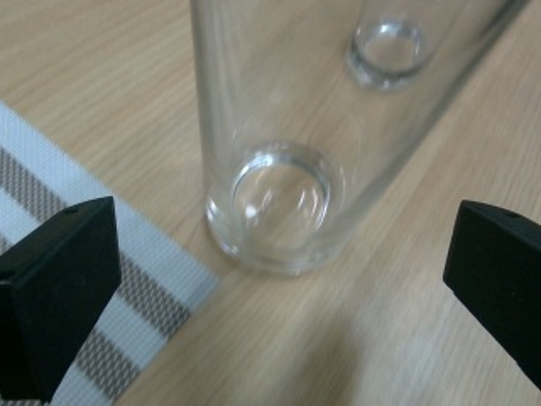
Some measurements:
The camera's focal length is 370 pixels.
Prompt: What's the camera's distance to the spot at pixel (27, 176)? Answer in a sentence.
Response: The camera is separated from the spot at pixel (27, 176) by 5.4 inches.

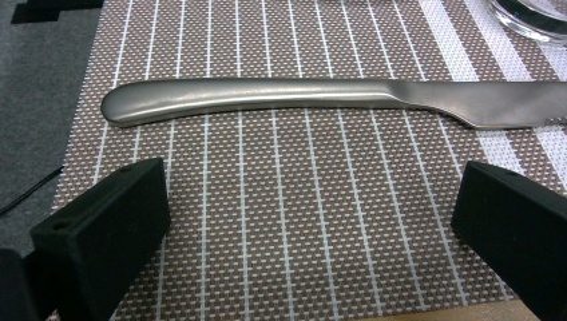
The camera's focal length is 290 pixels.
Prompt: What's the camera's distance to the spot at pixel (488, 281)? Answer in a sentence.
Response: The camera is separated from the spot at pixel (488, 281) by 3.5 inches.

